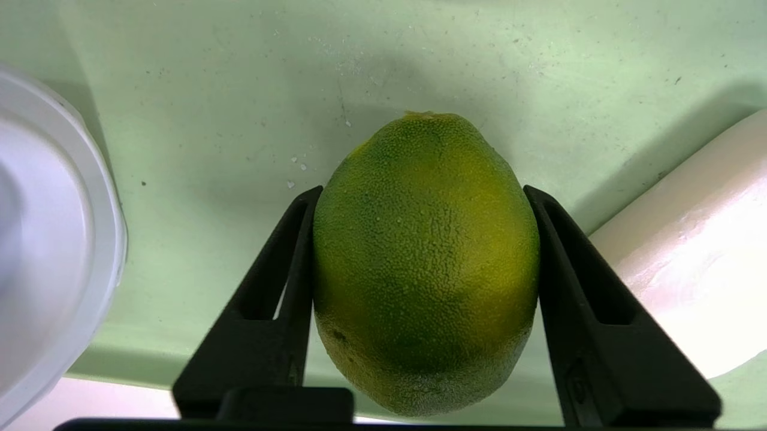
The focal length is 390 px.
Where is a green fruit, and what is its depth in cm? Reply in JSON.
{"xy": [427, 231], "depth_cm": 8.4}
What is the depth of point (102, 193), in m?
0.136
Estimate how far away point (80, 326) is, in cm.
13.3
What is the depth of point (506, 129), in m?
0.126
